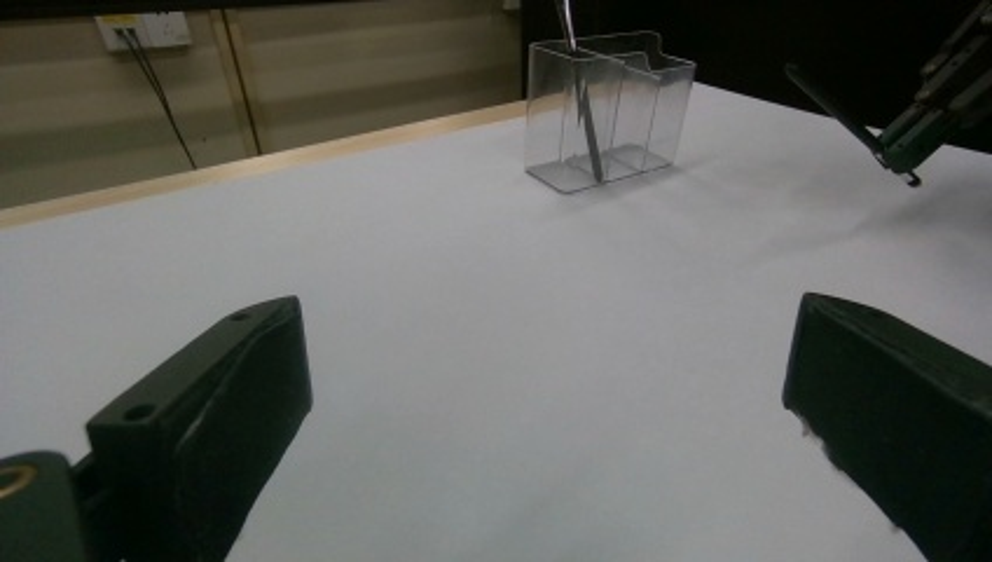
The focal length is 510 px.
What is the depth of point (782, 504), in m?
0.188
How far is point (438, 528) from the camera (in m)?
0.179
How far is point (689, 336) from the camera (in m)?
0.265
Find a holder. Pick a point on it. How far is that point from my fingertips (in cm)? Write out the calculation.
Where the fingertips would meet: at (540, 315), depth: about 11.4 cm
Holder: at (607, 90), depth: about 36.2 cm
Forward = object depth - fingertip depth = 36.2 - 11.4 = 24.8 cm
Right of the fingertips: about 6.9 cm
Down from the fingertips: about -14.4 cm
Straight-line distance = sqrt(forward^2 + right^2 + down^2) = sqrt(24.8^2 + 6.9^2 + (-14.4)^2) = 29.5 cm
